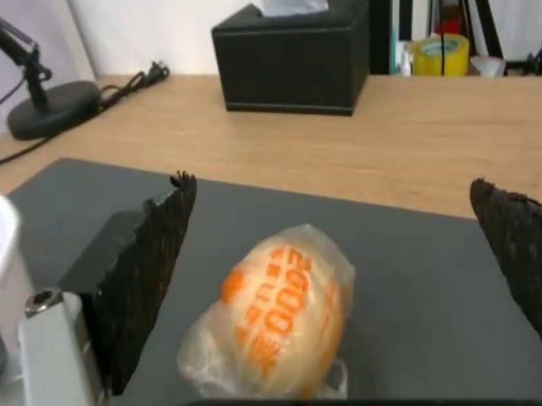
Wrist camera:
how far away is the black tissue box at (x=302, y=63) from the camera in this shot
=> ~17.0 inches
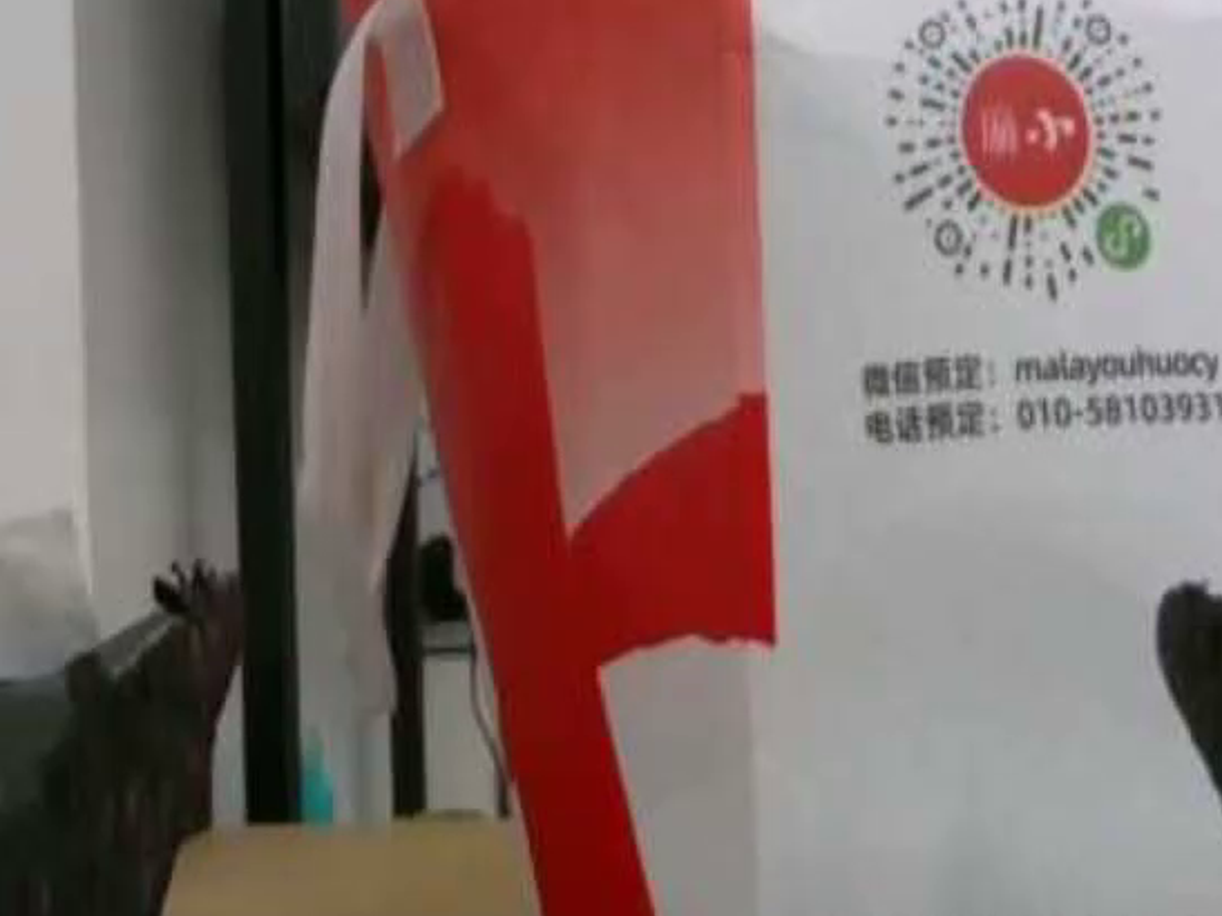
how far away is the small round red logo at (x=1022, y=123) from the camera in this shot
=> ~7.2 inches
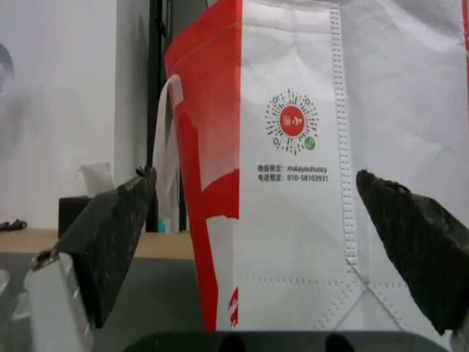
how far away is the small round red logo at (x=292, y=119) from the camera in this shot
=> ~8.0 inches
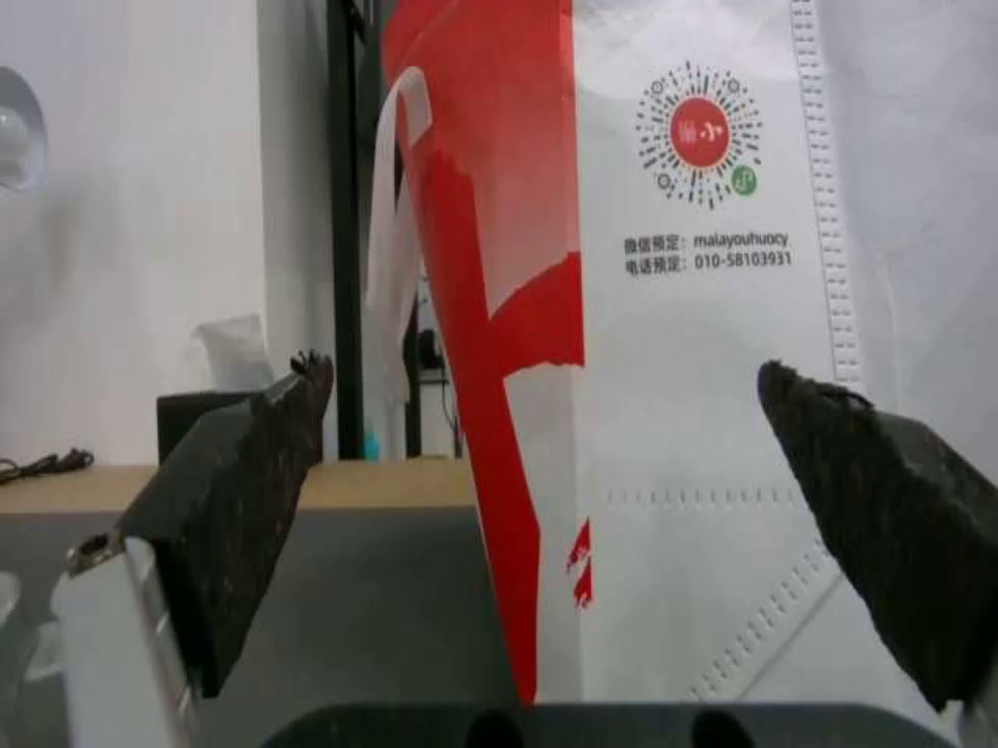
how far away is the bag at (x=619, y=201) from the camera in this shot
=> ~7.3 inches
